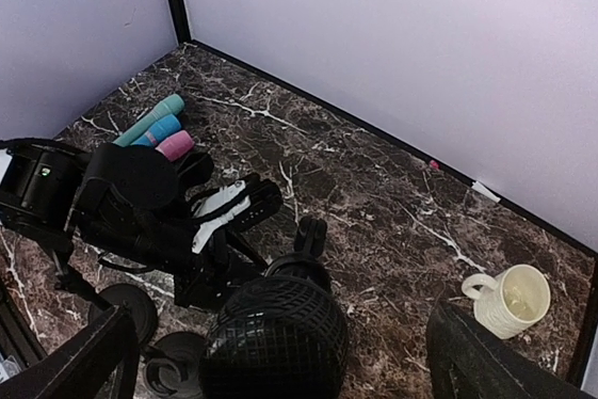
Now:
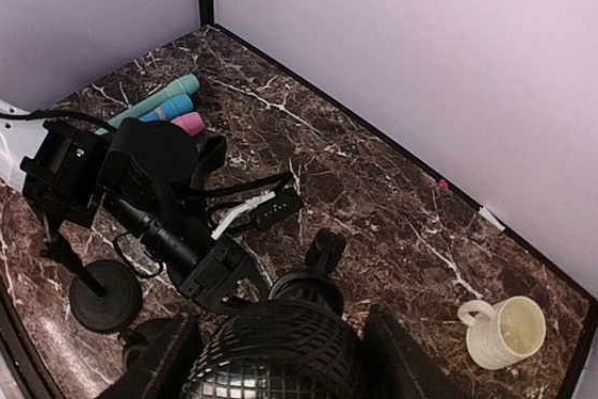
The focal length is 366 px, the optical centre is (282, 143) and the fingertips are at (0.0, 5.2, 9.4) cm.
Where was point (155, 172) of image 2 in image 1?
[136, 200]
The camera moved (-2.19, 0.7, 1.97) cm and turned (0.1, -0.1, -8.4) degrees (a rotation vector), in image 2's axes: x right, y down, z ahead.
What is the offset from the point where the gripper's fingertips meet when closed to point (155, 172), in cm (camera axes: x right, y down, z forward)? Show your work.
Same point in image 1: (136, 200)
Lens distortion: too large to triangulate
Depth by eye ≈ 25.8 cm
Right of the camera ≈ -9.4 cm
Down from the camera ≈ 2.1 cm
From the fingertips = (right, down, depth) - fingertips = (-9.4, 2.1, 25.8) - (0.0, 5.2, 9.4) = (-9.4, -3.1, 16.4) cm
Is that point where the fingertips would close? no
